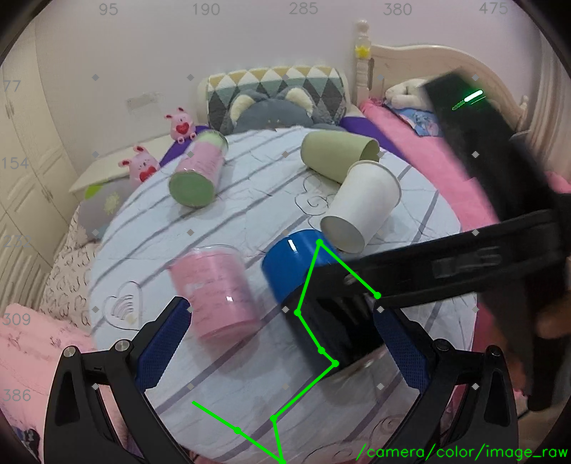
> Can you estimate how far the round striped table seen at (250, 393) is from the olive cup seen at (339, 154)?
28.7 cm
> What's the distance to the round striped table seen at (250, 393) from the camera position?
14.4 cm
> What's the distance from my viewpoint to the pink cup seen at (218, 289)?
15.5 cm
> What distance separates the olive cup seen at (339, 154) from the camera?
27.1 cm
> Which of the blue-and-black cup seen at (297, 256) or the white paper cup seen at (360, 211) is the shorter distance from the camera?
the blue-and-black cup
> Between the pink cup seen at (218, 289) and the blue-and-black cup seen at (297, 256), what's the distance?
6.4 cm
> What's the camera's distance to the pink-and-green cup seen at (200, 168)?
26.6 cm
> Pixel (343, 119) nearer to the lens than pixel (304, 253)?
nope
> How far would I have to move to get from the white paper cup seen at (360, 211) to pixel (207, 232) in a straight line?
18.0 cm
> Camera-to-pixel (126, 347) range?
6.2 cm
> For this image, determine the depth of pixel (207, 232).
26.4 cm
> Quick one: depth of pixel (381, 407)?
12.3 cm
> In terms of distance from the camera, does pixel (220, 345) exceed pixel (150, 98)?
nope
